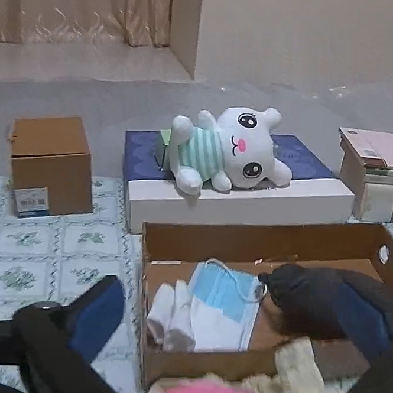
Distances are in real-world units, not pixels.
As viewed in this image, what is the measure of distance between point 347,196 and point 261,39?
36.85 inches

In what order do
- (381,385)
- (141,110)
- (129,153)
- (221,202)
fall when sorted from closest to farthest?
(381,385), (221,202), (129,153), (141,110)

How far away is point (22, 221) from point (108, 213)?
13.7cm

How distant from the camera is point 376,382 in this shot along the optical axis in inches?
2.60

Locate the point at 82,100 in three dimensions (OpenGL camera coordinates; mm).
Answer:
(-309, 255, -1145)

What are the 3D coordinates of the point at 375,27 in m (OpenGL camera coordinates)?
(0.673, 0.643, -1.487)

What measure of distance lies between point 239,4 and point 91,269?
3.710 ft

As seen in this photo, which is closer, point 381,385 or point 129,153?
point 381,385

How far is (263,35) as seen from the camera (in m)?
1.438

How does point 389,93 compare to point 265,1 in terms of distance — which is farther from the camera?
point 389,93

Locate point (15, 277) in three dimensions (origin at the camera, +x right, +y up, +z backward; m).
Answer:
(-0.231, -0.104, -0.522)

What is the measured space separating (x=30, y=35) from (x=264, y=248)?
1838mm

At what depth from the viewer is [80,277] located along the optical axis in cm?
54.0

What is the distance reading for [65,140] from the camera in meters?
0.673

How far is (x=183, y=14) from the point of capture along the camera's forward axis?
164.4 cm

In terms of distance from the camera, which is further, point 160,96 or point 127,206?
point 160,96

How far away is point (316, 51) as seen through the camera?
1497mm

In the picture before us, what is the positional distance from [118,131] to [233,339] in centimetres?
63.7

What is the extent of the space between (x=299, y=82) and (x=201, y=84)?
401mm

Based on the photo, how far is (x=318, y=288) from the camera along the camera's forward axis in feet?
1.525

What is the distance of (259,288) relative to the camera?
0.546 metres

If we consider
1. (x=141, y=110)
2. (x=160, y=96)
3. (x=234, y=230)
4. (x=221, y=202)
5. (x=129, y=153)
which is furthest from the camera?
(x=160, y=96)

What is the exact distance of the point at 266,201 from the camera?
2.150 ft
